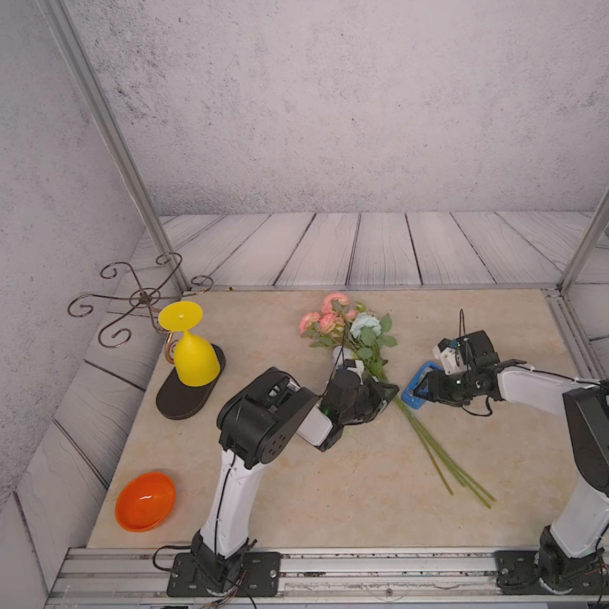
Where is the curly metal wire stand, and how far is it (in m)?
(148, 298), 0.783 m
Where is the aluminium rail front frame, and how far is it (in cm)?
(315, 584), 73.8 cm
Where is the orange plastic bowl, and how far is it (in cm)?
(146, 501), 81.5 cm
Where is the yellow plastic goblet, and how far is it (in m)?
(196, 363), 0.781 m
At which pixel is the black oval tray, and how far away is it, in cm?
(166, 389), 99.2 cm
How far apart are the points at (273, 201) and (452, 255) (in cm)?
53.3
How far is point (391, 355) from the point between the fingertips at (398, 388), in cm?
11.6
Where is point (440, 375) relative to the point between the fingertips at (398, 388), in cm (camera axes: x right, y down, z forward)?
7.8, -4.7, -10.8
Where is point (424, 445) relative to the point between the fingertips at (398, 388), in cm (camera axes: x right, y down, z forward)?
5.0, 11.4, -7.7
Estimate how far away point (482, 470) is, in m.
0.876
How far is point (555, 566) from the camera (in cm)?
65.2
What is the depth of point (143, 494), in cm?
81.3
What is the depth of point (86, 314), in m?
0.736
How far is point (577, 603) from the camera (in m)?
0.718
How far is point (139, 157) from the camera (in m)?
0.958
